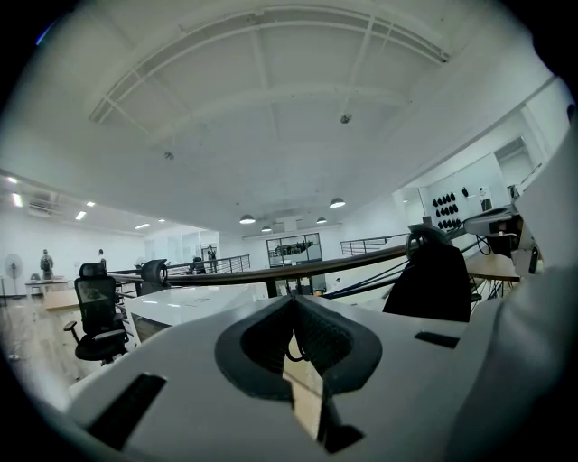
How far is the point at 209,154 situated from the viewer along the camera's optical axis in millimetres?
2591

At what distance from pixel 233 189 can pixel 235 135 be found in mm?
1919

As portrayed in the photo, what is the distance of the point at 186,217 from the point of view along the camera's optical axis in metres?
3.12

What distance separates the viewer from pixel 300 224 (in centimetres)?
690.6

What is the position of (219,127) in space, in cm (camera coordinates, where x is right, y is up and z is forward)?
(-135.3, 194.8, 205.7)

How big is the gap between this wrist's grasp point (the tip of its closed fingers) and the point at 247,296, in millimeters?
453

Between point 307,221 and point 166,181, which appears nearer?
point 166,181

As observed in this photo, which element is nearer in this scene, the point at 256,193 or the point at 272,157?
the point at 272,157

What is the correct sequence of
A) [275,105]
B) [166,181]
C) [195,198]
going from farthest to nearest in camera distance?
[195,198] > [166,181] > [275,105]

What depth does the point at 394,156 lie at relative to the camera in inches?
103.50

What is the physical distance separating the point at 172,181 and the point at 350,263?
3.70 meters

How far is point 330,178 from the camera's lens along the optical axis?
168.27 inches

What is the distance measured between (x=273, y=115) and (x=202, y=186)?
2648 mm

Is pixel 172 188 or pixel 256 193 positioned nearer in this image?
pixel 172 188

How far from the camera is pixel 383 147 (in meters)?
2.75

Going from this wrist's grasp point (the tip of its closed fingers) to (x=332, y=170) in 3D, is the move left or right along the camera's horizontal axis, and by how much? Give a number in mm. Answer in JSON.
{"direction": "right", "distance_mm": 1289}

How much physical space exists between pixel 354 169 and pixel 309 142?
189.3 centimetres

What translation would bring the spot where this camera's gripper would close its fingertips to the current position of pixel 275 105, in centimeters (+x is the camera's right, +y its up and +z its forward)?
(-27.7, 225.3, 178.2)

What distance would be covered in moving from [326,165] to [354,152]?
2.845 ft

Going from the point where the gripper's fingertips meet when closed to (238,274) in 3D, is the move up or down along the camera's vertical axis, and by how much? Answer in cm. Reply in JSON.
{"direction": "down", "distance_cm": 23.5}

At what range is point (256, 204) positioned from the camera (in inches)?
206.74

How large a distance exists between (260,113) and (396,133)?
2.91 meters

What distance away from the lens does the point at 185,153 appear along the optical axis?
2310 mm

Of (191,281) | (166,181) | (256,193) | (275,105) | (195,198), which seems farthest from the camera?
(256,193)

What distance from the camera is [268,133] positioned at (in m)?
2.50

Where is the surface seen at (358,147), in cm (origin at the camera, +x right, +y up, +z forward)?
(175.0, 213.7, 300.2)

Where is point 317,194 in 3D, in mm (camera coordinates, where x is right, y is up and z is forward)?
(1063, 1398, 5201)
